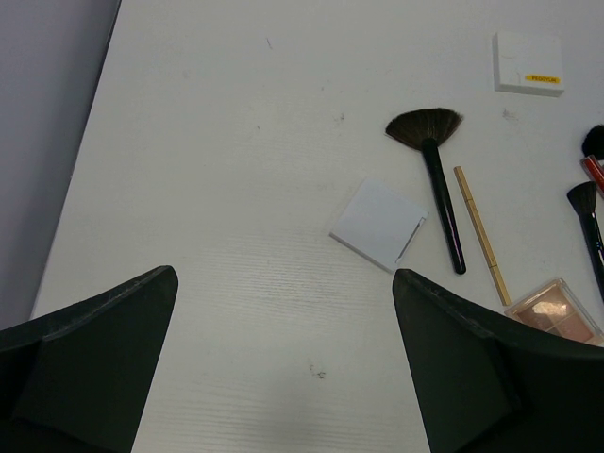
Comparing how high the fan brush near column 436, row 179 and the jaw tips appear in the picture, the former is higher.
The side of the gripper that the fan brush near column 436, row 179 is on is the right.
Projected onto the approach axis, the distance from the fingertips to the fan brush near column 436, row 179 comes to 21 centimeters.
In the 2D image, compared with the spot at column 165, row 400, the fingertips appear higher.
